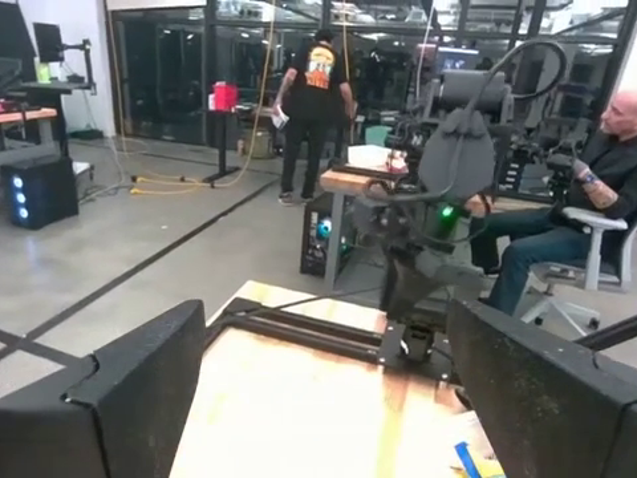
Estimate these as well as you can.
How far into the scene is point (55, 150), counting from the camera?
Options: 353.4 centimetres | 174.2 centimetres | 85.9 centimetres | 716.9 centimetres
353.4 centimetres

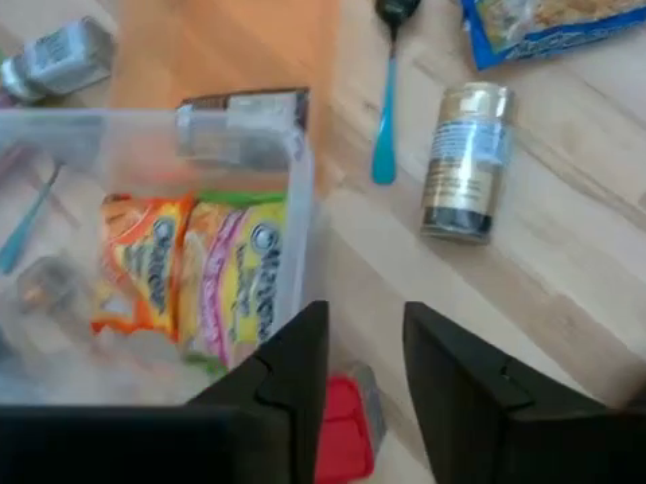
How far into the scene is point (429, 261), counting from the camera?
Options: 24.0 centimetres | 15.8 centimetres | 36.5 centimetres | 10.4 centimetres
36.5 centimetres

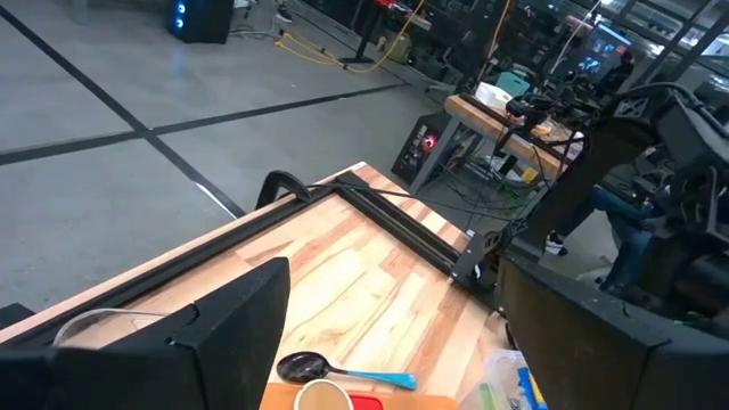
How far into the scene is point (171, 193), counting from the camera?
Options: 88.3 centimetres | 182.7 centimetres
182.7 centimetres

